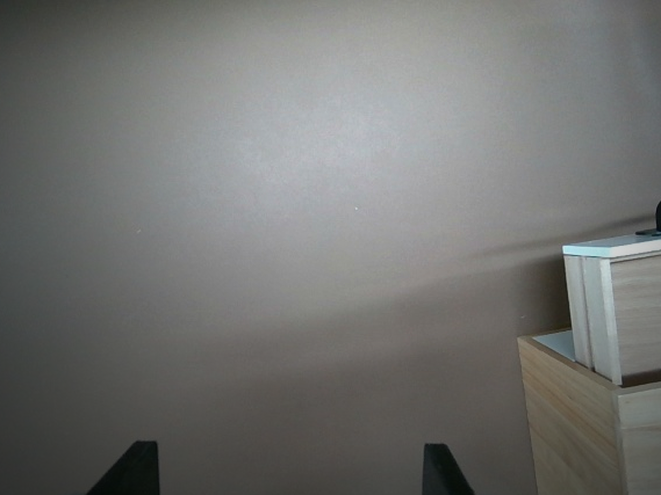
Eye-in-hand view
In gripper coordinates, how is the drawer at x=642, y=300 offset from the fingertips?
Travel 0.319 m right, 0.022 m up and 0.268 m forward.
